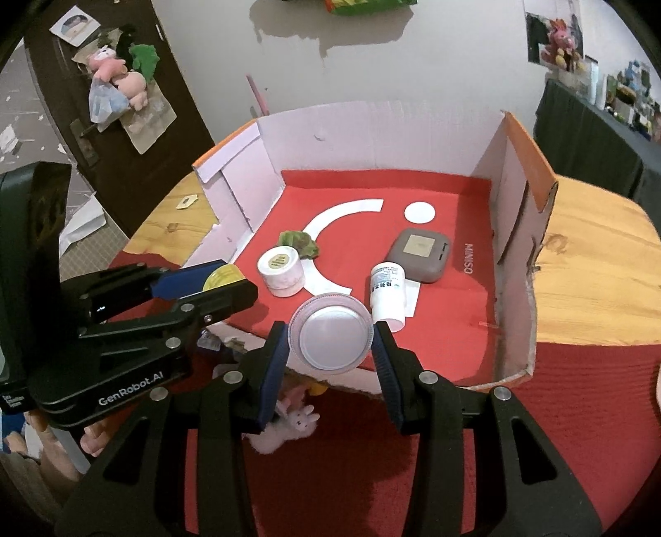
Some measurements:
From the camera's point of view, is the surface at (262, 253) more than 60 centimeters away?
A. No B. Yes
A
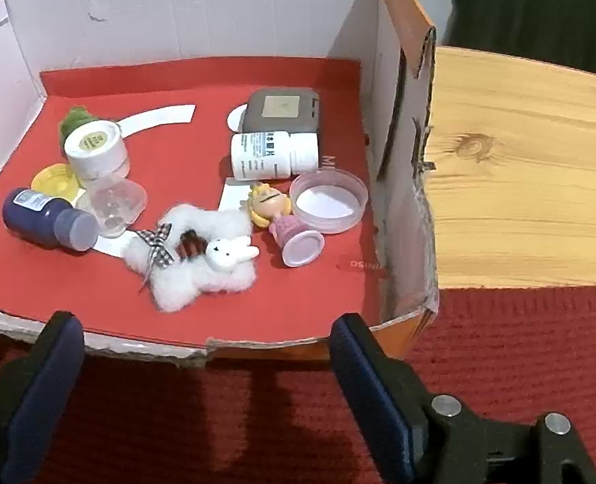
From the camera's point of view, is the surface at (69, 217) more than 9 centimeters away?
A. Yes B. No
A
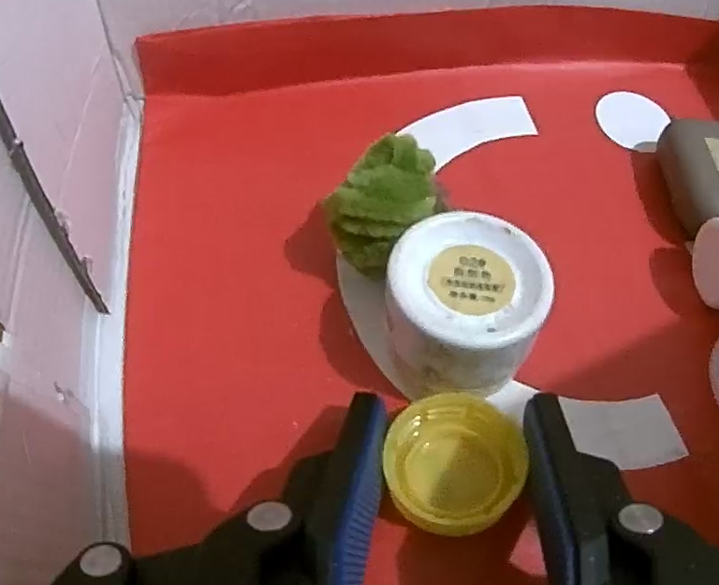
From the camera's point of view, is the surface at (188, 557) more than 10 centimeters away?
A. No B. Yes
A
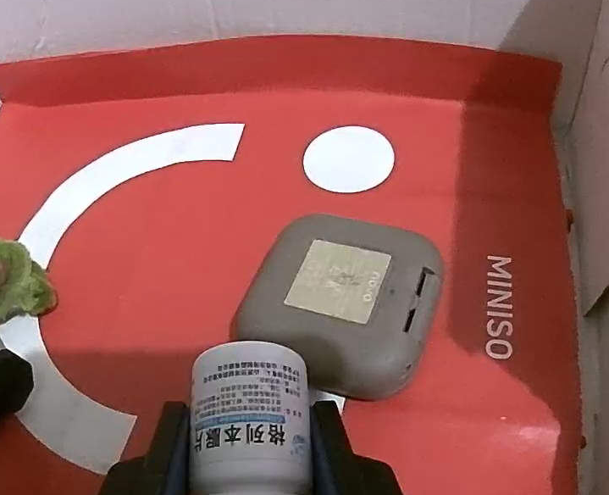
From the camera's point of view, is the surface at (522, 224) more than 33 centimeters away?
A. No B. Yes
A
